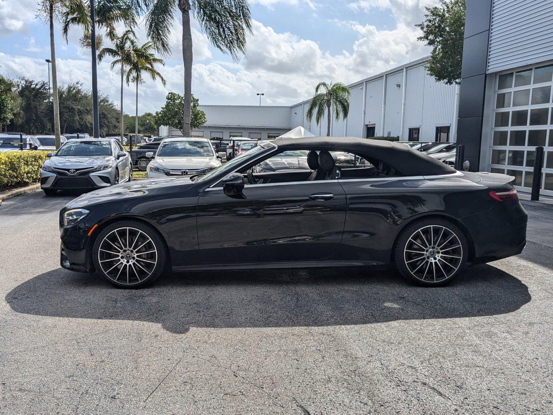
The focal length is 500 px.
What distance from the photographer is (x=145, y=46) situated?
129 feet

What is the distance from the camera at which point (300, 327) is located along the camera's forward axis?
3883 millimetres

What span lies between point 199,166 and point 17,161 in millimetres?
5866

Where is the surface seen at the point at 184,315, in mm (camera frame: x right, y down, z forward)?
(-773, 904, 4160)

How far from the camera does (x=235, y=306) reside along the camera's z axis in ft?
14.4

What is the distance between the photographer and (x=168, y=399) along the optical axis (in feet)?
9.26

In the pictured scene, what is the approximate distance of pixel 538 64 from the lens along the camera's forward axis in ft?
43.4

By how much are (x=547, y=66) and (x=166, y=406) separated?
13.6 m

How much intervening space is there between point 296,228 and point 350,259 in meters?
0.63

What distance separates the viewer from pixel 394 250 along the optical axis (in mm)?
4910

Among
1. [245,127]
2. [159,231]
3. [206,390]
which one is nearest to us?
[206,390]

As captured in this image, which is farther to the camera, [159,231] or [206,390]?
[159,231]

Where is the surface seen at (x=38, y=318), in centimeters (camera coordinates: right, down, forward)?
(-196, 91, 407)

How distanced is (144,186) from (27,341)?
204 cm

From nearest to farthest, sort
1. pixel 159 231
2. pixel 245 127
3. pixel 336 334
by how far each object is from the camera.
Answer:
pixel 336 334 < pixel 159 231 < pixel 245 127

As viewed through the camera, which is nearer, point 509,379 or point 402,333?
point 509,379

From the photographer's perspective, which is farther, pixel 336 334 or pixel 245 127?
pixel 245 127

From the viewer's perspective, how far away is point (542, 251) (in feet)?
21.5

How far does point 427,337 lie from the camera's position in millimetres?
3705

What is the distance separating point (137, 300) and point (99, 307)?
34 cm

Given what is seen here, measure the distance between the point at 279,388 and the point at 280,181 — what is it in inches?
106

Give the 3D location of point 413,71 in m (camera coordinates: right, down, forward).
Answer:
(9.23, -9.16, 33.38)

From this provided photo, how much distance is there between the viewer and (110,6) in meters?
21.9
